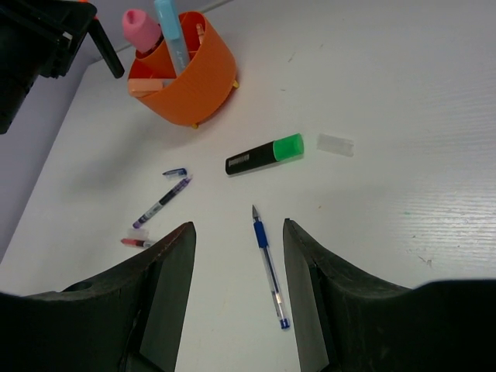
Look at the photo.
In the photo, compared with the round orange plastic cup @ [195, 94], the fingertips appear lower.
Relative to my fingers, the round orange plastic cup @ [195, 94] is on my left.
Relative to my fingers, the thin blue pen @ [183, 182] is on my left.
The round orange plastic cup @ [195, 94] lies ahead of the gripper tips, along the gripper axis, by 27.9 centimeters.
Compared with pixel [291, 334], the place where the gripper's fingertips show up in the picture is higher.
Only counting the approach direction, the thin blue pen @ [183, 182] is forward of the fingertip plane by 20.7 centimeters.
